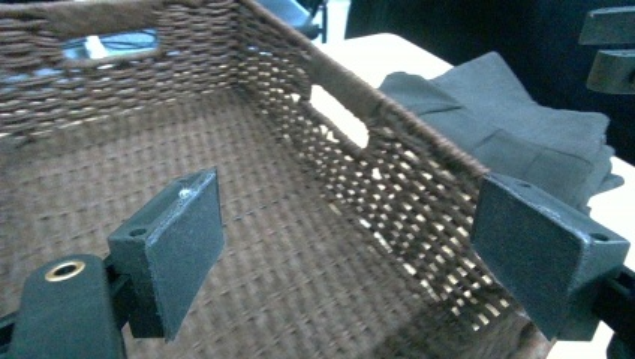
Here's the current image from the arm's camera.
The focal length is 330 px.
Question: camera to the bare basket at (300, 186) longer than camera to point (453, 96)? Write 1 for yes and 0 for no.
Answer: 0

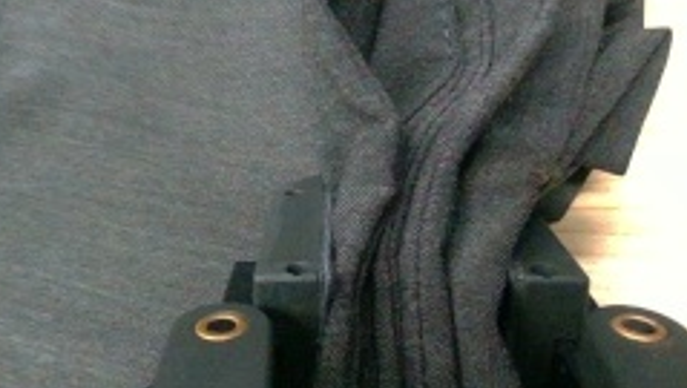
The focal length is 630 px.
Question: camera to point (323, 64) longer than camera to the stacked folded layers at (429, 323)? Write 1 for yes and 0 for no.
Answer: 1

